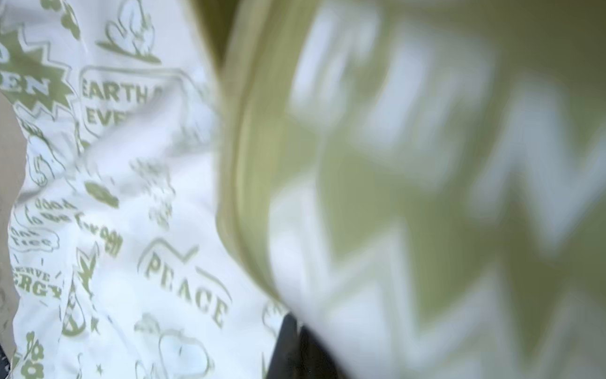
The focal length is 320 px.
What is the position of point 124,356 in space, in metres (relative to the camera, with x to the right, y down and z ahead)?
(-0.097, 0.083, 0.180)

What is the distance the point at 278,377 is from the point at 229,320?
0.234 feet

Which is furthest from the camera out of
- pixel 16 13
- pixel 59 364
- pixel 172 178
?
pixel 59 364

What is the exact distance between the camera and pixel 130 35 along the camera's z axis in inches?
5.27

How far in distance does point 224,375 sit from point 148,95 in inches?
4.71

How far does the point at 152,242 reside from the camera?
0.152m

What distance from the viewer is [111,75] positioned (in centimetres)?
14.2

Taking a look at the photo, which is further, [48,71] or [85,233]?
[85,233]

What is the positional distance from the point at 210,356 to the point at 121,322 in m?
0.062

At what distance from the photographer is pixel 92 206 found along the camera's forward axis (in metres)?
0.171

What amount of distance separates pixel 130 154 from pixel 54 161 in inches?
3.30

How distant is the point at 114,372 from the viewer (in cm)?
18.7

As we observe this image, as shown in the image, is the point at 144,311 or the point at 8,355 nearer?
the point at 144,311

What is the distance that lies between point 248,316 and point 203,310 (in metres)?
0.024

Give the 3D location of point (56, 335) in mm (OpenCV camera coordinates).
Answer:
(-162, 88, 215)

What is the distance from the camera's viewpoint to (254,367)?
13.8 cm

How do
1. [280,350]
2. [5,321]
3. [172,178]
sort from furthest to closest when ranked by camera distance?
[5,321]
[172,178]
[280,350]

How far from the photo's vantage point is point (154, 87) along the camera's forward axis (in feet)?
0.433

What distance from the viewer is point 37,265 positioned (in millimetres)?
213

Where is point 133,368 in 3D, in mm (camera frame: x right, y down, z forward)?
(-90, 87, 177)

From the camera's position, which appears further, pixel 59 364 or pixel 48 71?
pixel 59 364

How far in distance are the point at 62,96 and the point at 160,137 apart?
81 millimetres

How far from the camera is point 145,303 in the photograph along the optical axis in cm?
16.2
